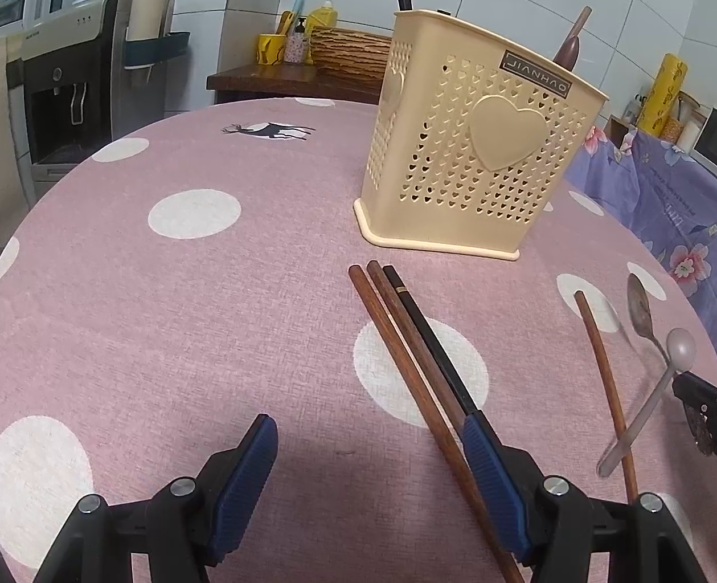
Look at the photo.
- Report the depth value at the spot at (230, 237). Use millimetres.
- 213 mm.
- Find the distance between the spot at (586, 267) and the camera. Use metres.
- 0.296 m.
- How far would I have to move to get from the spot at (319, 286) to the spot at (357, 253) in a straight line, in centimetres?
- 4.2 cm.
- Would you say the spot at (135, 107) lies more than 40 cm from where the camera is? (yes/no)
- Yes.
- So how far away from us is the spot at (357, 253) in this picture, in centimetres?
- 22.3 cm.
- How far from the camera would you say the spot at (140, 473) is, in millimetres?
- 100 mm.
